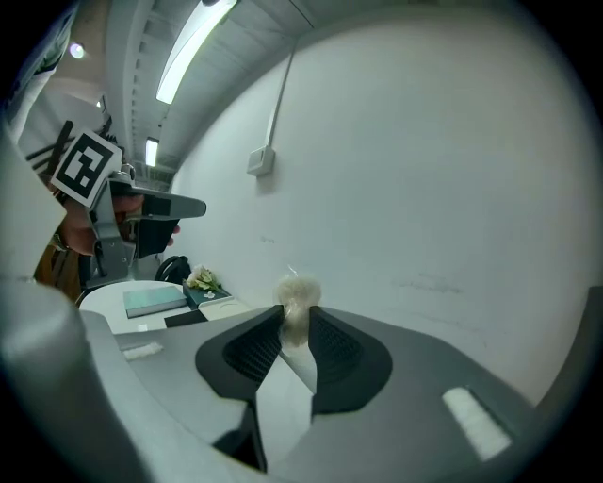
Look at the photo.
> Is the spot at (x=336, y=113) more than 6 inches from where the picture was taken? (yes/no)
Yes
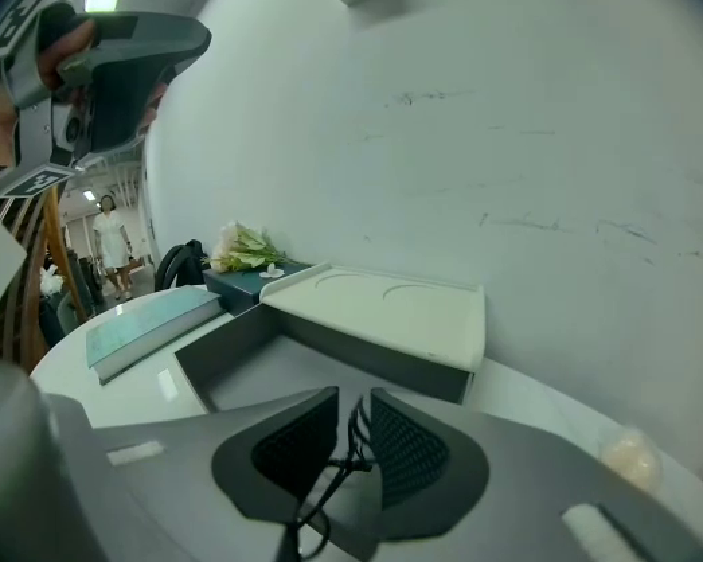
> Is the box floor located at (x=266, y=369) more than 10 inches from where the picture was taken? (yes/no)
No
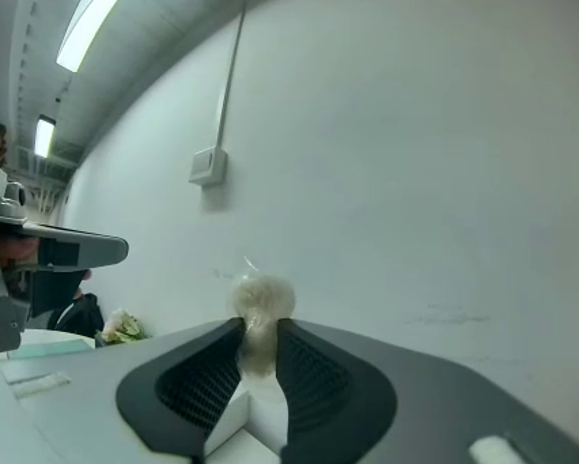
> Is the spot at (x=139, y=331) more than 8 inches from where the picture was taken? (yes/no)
Yes
